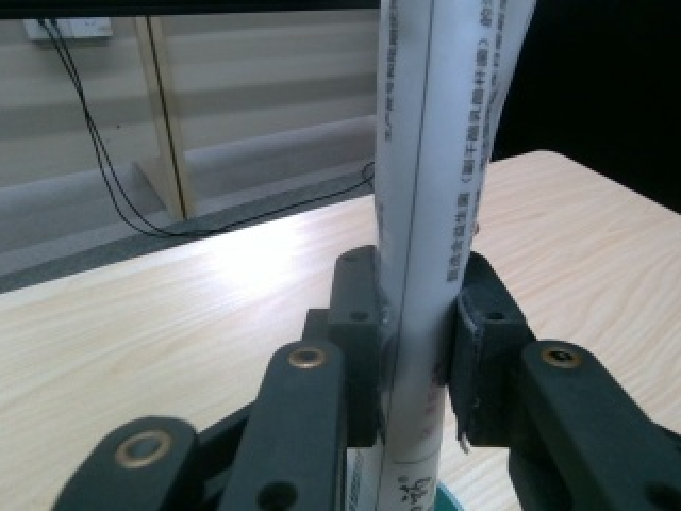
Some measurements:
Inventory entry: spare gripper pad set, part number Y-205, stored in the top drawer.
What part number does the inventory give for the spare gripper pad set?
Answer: Y-205
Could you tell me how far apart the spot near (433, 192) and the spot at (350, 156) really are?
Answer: 209.5 centimeters
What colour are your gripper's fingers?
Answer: Black
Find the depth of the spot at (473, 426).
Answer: 8.0 centimeters
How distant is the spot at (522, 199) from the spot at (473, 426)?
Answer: 47.5 centimeters
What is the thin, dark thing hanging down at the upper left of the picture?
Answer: Cables
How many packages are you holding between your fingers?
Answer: One
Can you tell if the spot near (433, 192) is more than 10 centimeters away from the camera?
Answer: No
